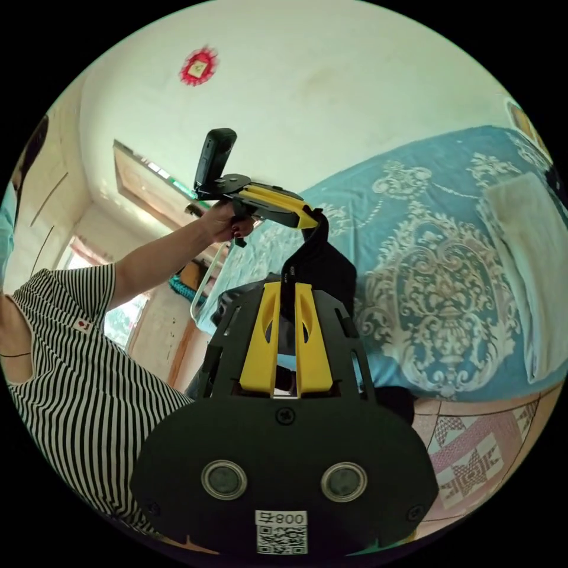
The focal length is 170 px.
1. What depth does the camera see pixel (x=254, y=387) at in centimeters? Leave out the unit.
6.1
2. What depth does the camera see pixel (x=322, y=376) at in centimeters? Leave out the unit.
6.5
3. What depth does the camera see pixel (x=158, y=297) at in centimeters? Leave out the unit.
335.7
